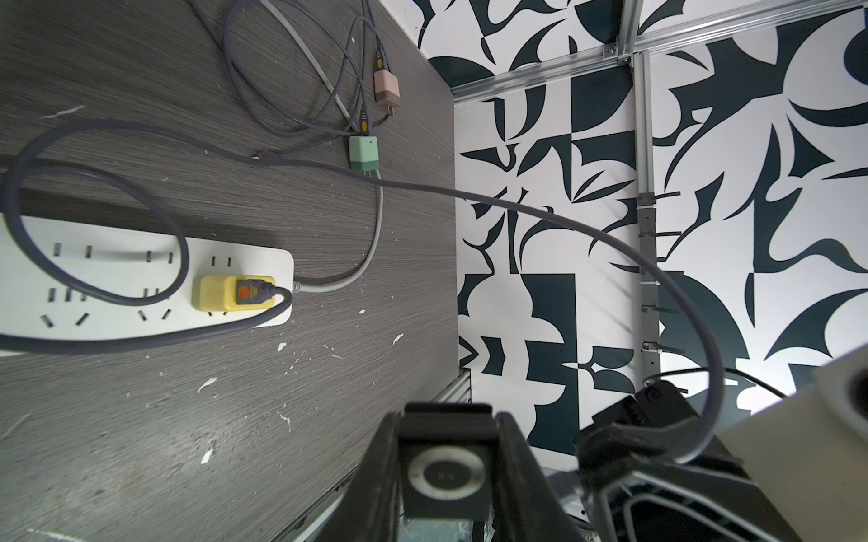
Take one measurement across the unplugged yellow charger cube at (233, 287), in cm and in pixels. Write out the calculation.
Actual size ≈ 2.5 cm
Edges: (233, 275), (233, 310)
Apparent size = 310 - 275 = 35 px
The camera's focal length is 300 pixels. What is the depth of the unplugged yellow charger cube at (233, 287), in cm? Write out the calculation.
Depth = focal length * actual size / apparent size = 300 * 2.5 / 35 = 21.4 cm
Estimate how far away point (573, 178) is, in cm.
75.4
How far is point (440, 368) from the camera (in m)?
0.719
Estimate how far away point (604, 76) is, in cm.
72.4
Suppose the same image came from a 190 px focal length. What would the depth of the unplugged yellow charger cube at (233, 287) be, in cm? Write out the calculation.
Depth = focal length * actual size / apparent size = 190 * 2.5 / 35 = 13.6 cm
